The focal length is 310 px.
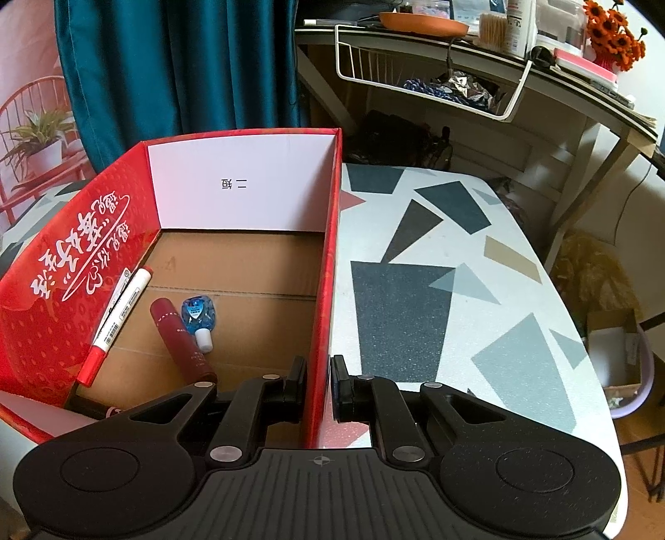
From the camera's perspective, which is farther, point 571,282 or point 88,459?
point 571,282

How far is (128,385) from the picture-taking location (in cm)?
22.2

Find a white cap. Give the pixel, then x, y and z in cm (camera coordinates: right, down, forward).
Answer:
(203, 340), at (-9.8, 4.2, 24.6)

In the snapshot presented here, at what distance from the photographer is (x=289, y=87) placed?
1.947 ft

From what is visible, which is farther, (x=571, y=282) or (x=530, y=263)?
(x=571, y=282)

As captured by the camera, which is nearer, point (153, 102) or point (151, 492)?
point (151, 492)

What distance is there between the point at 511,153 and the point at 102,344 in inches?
47.82

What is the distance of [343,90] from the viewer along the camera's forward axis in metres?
0.871

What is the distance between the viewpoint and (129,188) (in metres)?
0.279

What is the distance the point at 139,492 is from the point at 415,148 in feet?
3.278

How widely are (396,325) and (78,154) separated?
1.179 metres

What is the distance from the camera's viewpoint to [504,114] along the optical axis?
14.19 inches

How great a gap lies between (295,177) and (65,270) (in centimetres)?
24.3

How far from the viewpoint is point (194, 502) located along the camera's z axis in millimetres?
41

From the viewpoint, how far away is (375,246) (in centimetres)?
37.4

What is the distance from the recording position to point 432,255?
36.4 centimetres

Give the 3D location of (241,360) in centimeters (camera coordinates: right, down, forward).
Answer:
(-6.4, 5.7, 24.4)

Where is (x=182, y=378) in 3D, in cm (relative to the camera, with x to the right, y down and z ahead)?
(-11.3, 7.2, 23.0)
